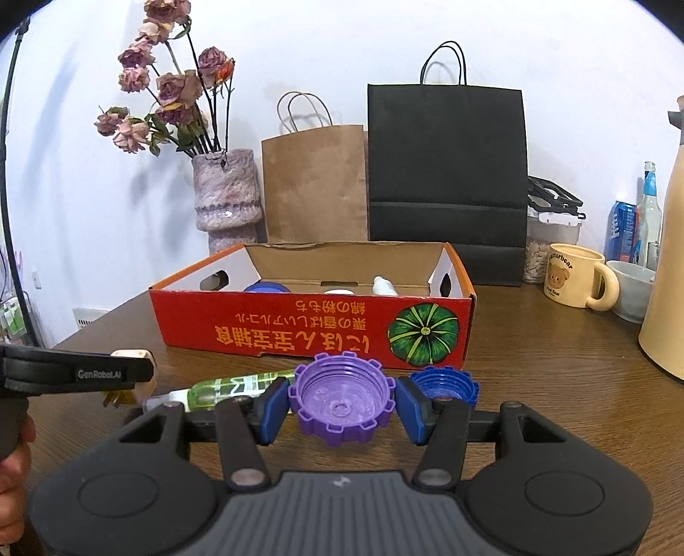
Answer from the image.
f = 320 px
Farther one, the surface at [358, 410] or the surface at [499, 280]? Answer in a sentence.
Given the surface at [358, 410] and the surface at [499, 280], the farther one from the lens is the surface at [499, 280].
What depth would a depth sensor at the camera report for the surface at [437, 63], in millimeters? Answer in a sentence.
The distance from the camera to the surface at [437, 63] is 446 mm.
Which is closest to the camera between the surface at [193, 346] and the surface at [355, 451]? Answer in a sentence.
Weighing the surface at [193, 346] against the surface at [355, 451] for camera distance, the nearer is the surface at [355, 451].
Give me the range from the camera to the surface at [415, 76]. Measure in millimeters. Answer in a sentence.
The camera depth at the surface at [415, 76] is 466 mm.
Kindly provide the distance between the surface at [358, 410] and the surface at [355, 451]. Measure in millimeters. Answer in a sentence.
Between the surface at [358, 410] and the surface at [355, 451], the distance is 69 mm.
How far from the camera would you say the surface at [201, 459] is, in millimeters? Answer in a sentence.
From where the picture was taken, the surface at [201, 459] is about 177 mm away.
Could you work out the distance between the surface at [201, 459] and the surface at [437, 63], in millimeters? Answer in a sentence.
The segment joining the surface at [201, 459] and the surface at [437, 63] has a length of 677 mm.
